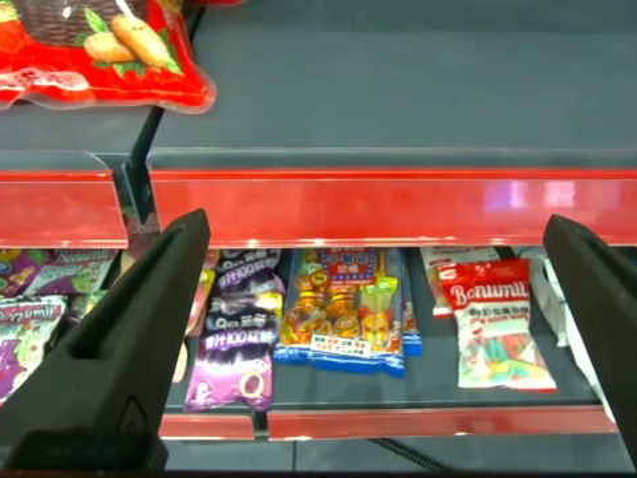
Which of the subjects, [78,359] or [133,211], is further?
[133,211]

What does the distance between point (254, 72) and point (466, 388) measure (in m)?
0.437

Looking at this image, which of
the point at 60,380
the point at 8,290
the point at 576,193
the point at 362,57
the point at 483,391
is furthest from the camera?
the point at 8,290

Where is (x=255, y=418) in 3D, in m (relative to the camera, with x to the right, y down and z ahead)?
(-0.074, 0.214, 0.518)

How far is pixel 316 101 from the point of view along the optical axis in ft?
0.753

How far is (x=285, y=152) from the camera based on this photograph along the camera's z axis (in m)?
0.205

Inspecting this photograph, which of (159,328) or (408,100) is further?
(408,100)

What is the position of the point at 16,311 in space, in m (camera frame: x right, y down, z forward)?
(-0.393, 0.095, 0.588)

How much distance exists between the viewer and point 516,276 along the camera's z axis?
22.70 inches

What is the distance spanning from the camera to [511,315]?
54.5 cm

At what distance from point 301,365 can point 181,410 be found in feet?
0.499

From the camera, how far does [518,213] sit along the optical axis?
20.9cm

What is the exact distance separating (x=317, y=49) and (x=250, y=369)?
1.299ft

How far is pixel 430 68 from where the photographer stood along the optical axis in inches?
9.69

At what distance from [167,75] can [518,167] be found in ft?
0.596

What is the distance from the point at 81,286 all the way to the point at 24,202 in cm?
46.5

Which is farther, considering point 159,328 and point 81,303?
point 81,303

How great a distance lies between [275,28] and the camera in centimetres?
28.0

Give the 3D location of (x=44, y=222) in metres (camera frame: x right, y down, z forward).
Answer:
(-0.133, -0.008, 0.220)

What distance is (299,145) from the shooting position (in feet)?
0.681

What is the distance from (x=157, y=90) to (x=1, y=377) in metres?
0.495

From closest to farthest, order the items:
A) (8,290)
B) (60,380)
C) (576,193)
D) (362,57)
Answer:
(60,380) → (576,193) → (362,57) → (8,290)

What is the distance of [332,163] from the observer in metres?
0.205
